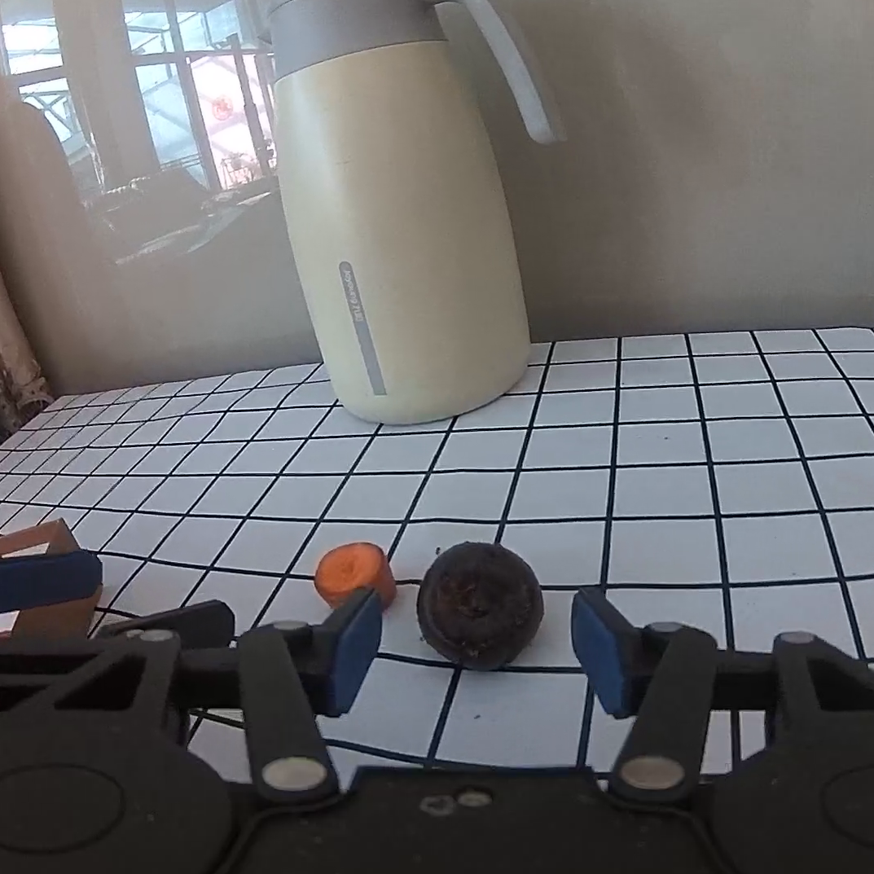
Input: Vertically in the image, from the dark round fruit seen at (479,596) to the cream thermos jug: up or down?
Output: up
Input: Is the 0.056m opening of the gripper too small for the dark round fruit seen at (479,596)? (yes/no)
Output: no
Input: camera frame: the location of the dark round fruit seen at (479,596) relative to the carrot stub seen at (348,567), as left/right, up/down, forward/back distances? In metres, please. Roughly is fine.
Output: right by 0.05, down by 0.00, back by 0.03
Input: Is the cream thermos jug supposed to come closer to the camera or go farther from the camera to get to the dark round fruit seen at (479,596)?
Output: closer
